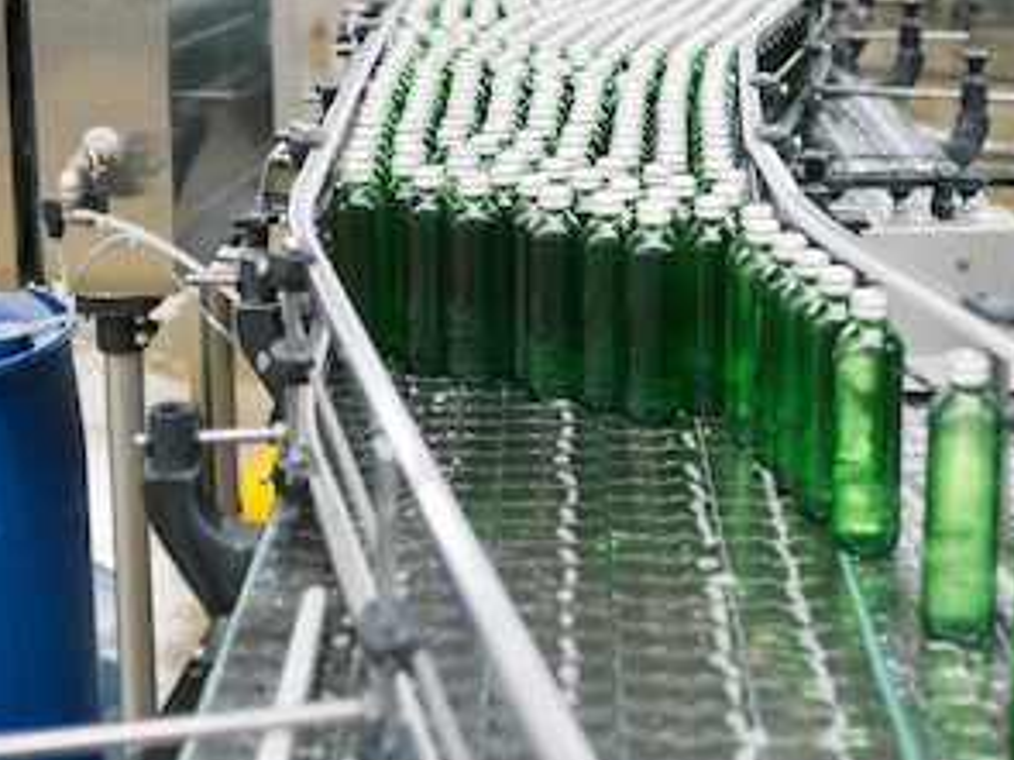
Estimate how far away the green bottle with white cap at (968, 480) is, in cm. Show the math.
Edges: (968, 350), (955, 644)
Physical size ≈ 20.6 cm
Size in the image = √((968 − 955)² + (644 − 350)²) = 294 px
Focal length ≈ 1960 px
Depth = focal length × physical size / size in the image = 1960 × 20.6 / 294 = 137.3 cm
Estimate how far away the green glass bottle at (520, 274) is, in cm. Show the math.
Edges: (534, 172), (515, 379)
Physical size ≈ 19.3 cm
Size in the image = √((534 − 515)² + (379 − 172)²) = 208 px
Depth = focal length × physical size / size in the image = 1960 × 19.3 / 208 = 181.9 cm
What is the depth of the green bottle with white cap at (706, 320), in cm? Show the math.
Edges: (709, 193), (699, 417)
Physical size ≈ 20.0 cm
Size in the image = √((709 − 699)² + (417 − 193)²) = 224 px
Depth = focal length × physical size / size in the image = 1960 × 20.0 / 224 = 175.0 cm
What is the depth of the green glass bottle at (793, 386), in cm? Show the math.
Edges: (806, 248), (778, 485)
Physical size ≈ 19.4 cm
Size in the image = √((806 − 778)² + (485 − 248)²) = 239 px
Depth = focal length × physical size / size in the image = 1960 × 19.4 / 239 = 159.1 cm
